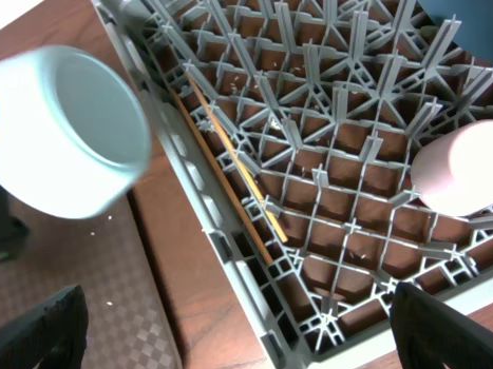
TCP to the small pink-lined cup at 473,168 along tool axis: 6 inches
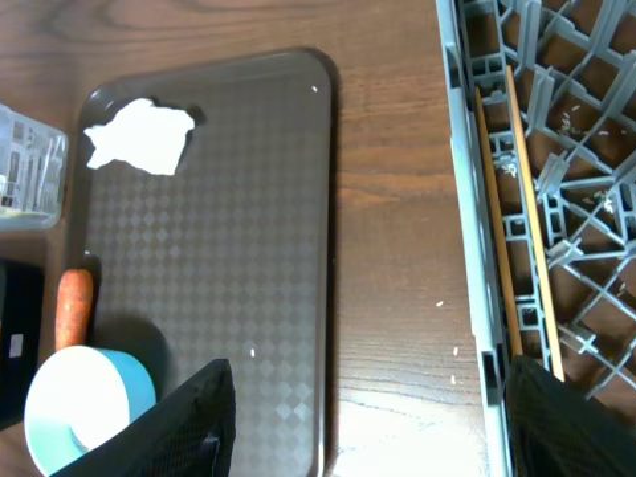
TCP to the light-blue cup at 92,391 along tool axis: 9 inches
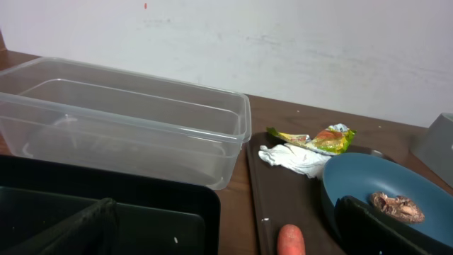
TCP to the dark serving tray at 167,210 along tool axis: 5 inches
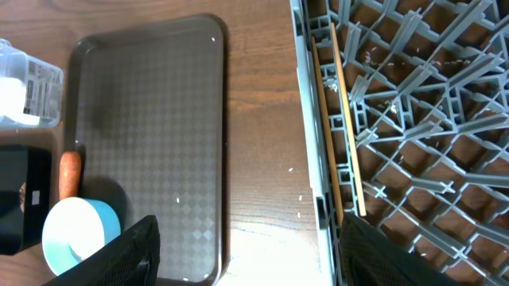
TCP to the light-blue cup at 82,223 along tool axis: 10 inches
